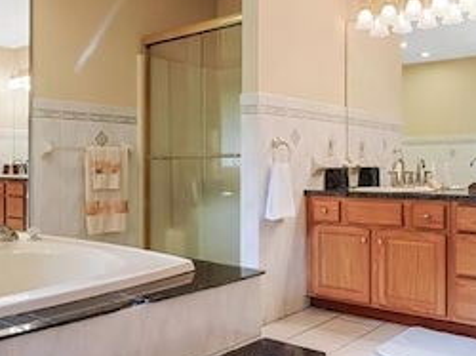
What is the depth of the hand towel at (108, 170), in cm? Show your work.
Edge pixels: (105, 146), (105, 190)
Actual size ≈ 29.4 cm
Size in the image = 190 - 146 = 44 px
Focal length ≈ 500 px
Depth = focal length * actual size / size in the image = 500 * 29.4 / 44 = 334.1 cm
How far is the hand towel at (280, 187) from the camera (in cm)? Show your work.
Edge pixels: (285, 162), (279, 221)
Actual size ≈ 33.8 cm
Size in the image = sqrt((285 - 279)^2 + (221 - 162)^2) = 59 px
Depth = focal length * actual size / size in the image = 500 * 33.8 / 59 = 286.4 cm
